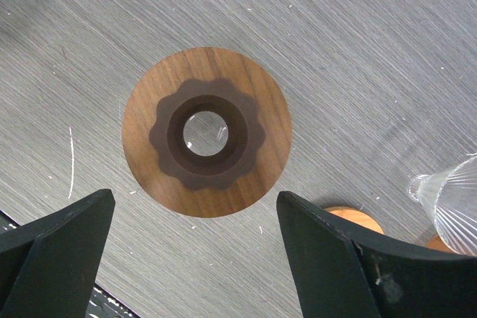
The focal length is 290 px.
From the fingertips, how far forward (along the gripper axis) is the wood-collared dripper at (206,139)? 0.138 metres
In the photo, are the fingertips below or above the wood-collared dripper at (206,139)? below
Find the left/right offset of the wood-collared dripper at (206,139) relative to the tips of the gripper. right 0.012 metres
